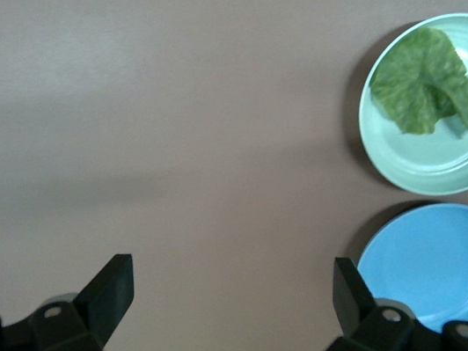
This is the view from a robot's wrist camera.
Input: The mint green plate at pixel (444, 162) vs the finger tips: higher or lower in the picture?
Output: higher
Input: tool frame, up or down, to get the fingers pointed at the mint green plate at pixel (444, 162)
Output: up
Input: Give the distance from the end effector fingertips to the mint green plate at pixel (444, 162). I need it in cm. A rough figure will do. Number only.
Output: 33
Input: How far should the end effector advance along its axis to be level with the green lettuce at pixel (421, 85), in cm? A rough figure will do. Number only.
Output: 22
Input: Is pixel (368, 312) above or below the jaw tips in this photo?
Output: below
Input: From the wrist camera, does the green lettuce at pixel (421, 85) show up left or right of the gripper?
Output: right
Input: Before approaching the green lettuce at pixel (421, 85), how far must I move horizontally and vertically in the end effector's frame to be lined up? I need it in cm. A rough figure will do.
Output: right by 19 / up by 11
